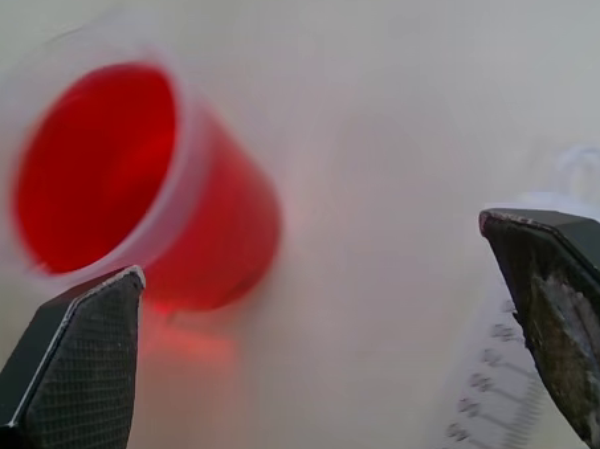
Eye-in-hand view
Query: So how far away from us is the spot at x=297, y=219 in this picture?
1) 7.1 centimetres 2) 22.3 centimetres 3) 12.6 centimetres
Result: 2
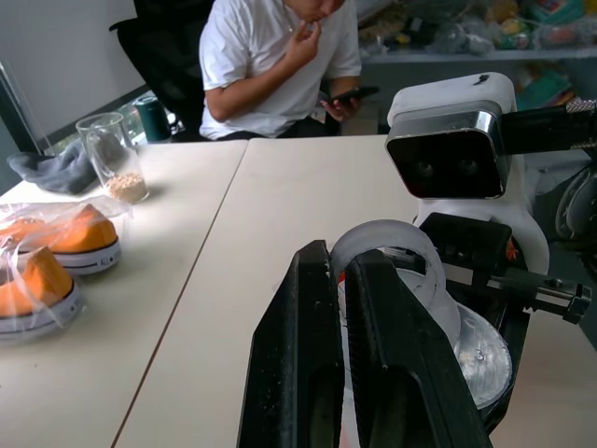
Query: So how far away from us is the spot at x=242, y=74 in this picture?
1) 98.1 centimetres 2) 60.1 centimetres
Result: 1
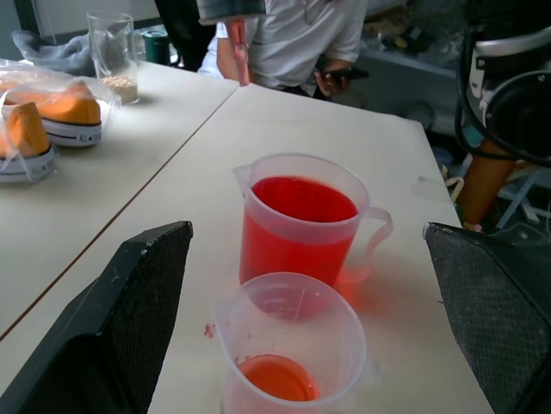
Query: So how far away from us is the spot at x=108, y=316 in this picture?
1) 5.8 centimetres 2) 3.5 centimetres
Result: 1
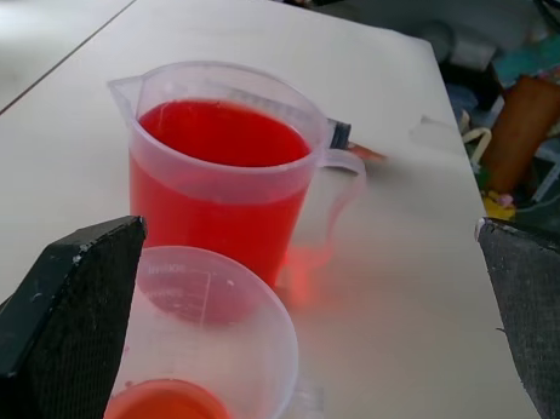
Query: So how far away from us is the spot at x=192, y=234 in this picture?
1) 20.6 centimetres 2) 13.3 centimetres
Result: 1
